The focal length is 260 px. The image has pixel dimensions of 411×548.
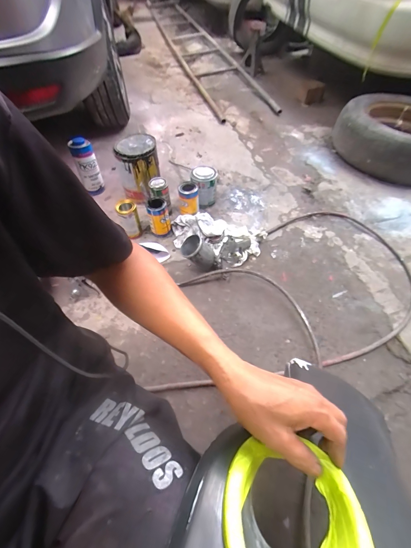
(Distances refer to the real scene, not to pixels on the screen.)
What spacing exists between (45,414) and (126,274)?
175mm

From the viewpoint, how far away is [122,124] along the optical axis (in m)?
1.407

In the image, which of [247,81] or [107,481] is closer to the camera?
[107,481]

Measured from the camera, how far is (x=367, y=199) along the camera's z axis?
3.490 ft

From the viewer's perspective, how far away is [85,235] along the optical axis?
0.280 m

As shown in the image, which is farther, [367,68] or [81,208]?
[367,68]

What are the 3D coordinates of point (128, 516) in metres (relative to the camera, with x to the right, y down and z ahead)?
(-0.072, 0.225, 0.245)

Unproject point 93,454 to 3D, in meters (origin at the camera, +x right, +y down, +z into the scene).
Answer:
(-0.123, 0.199, 0.289)

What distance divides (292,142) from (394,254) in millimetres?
854

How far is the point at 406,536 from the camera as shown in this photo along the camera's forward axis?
0.880 ft

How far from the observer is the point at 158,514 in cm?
23.9

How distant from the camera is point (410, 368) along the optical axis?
714 mm

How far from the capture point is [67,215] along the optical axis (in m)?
0.249

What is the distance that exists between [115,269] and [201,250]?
474 mm

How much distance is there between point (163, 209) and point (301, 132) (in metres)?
1.023

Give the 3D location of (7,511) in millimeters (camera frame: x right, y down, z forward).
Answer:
(-202, 242, 267)

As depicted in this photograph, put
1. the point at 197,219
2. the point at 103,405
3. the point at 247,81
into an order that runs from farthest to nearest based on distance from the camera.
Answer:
the point at 247,81
the point at 197,219
the point at 103,405

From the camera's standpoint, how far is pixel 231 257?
87.7cm

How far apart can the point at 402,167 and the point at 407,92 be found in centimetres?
59.4

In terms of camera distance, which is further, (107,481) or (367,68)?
(367,68)

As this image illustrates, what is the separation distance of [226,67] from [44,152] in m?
2.408

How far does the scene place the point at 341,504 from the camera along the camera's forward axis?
0.270 metres

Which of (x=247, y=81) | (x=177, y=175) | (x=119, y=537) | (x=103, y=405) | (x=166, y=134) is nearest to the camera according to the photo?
(x=119, y=537)
